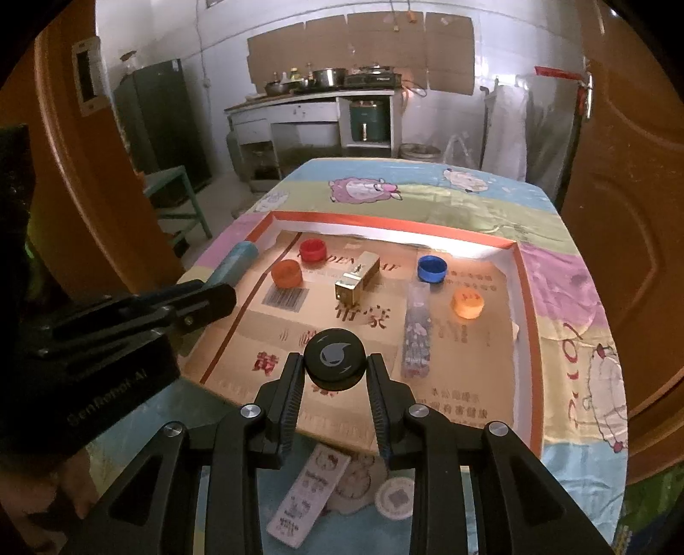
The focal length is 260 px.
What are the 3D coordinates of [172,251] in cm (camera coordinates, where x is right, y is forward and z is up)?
(-21.9, 29.9, 5.4)

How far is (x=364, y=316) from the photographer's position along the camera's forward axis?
8.92 inches

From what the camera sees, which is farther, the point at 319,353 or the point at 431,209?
the point at 431,209

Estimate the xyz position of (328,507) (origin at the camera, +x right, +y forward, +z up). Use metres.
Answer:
(-0.006, 0.129, -0.139)

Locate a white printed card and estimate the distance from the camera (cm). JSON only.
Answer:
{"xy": [307, 495], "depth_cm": 12.9}

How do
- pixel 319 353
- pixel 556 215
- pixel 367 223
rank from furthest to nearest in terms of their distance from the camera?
1. pixel 556 215
2. pixel 367 223
3. pixel 319 353

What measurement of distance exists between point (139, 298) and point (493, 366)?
250 mm

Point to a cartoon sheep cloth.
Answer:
[568, 273]

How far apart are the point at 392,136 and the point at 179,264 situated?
4.954ft

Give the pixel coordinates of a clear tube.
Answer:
[416,327]

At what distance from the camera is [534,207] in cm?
35.1

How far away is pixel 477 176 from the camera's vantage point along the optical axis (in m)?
0.435

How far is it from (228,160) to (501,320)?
2.817 meters

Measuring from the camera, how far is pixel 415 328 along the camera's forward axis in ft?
0.624

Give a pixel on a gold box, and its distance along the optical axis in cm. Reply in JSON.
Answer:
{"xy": [357, 277], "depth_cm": 23.2}

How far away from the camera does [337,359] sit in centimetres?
11.8

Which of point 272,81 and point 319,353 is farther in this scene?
point 272,81

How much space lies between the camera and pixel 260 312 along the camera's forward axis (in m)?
0.243

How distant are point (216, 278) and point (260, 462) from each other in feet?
0.382

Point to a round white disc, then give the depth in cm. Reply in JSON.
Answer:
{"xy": [395, 497], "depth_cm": 12.1}

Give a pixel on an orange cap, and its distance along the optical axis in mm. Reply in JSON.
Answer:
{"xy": [287, 273], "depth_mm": 254}

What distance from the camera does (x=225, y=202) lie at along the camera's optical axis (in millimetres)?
1958

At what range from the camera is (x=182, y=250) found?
4.808 feet
